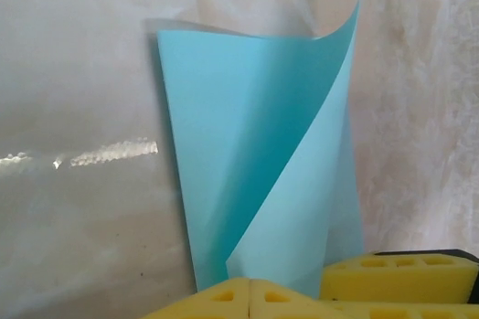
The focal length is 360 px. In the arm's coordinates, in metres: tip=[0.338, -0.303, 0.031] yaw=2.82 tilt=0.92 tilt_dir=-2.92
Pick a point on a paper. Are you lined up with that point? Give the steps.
Paper: pixel (258, 105)
Where the gripper would land if lowered vertically: (250, 297)
Error right in the image ≈ 0.016 m
Error up in the image ≈ 0.052 m
Image right, in the arm's axes = (cos(yaw), sin(yaw)) = (cos(2.82), sin(2.82)) = (-0.949, 0.316)
Image up, in the arm's axes = (-sin(yaw), cos(yaw)) = (-0.316, -0.949)
Move = error right * image right + error up * image up = 0.016 * (-0.949, 0.316) + 0.052 * (-0.316, -0.949) = (-0.032, -0.044) m
Target = tip + move = (0.338, -0.303) + (-0.032, -0.044) = (0.306, -0.347) m
Length of the move = sqrt((-0.032)^2 + (-0.044)^2) = 0.054 m
Lined up (within 0.02 m)? 0.054 >= 0.02, so no
